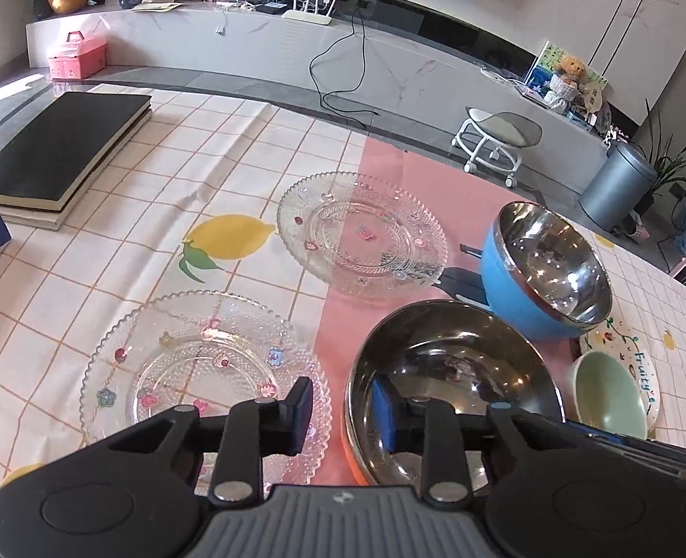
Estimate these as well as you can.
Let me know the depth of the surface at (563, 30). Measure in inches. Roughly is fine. I'd say 47in.
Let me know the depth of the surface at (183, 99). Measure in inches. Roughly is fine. I'd say 17in.
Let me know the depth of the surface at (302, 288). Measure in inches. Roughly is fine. I'd say 11in.
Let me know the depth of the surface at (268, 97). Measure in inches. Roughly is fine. I'd say 53in.
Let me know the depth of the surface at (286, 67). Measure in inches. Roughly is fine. I'd say 55in.
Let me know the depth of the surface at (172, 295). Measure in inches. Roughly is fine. I'd say 9in.
